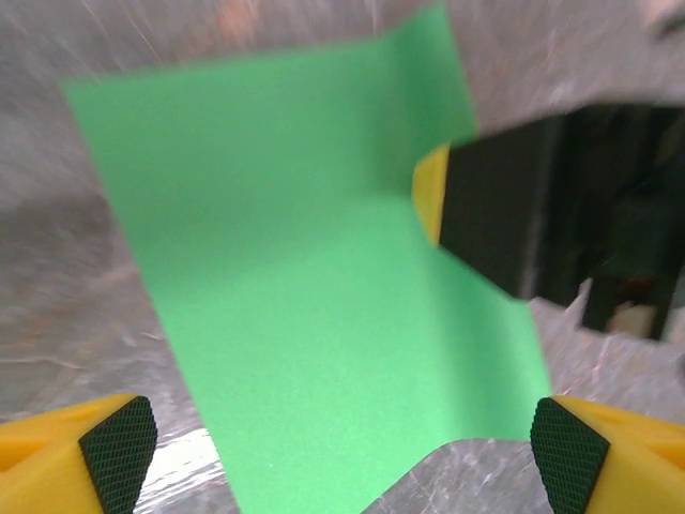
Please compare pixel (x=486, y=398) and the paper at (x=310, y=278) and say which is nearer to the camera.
paper at (x=310, y=278)

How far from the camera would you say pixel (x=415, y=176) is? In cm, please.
17.5

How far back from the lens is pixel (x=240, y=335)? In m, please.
0.150

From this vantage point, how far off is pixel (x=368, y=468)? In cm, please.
18.5

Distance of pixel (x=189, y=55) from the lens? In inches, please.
5.4

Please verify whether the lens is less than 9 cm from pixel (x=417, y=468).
No

